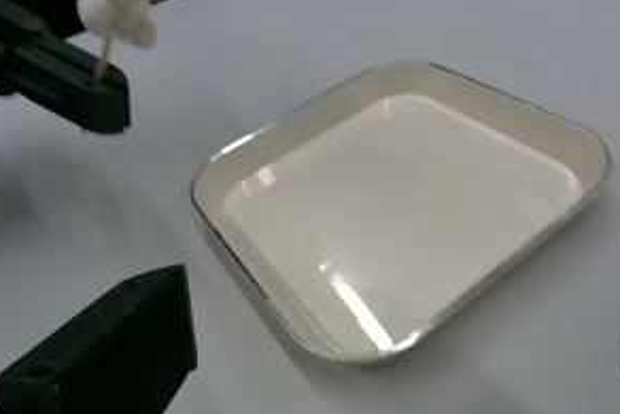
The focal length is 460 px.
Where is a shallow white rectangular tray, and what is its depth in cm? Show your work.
Pixel: (374, 204)
Edge pixels: (250, 301), (506, 96)
Size in the image = √((506 − 250)² + (301 − 96)²) = 328 px
Physical size ≈ 15.5 cm
Depth = focal length × physical size / size in the image = 460 × 15.5 / 328 = 21.7 cm
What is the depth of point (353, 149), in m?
0.248
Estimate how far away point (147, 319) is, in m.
0.074
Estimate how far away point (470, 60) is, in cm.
29.0
